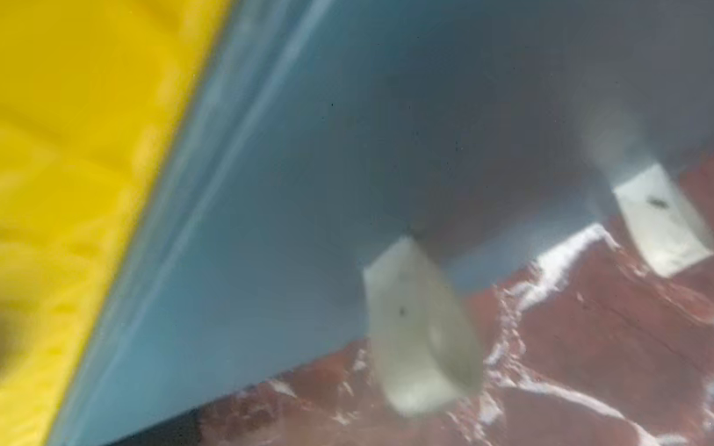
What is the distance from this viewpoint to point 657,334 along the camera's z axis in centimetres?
18.0

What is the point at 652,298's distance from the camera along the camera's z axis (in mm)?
179

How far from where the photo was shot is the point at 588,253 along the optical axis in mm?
195

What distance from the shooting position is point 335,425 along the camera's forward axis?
1.184 ft

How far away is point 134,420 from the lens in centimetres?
17.9

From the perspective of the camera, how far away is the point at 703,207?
0.16m

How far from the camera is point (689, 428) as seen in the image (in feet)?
0.58
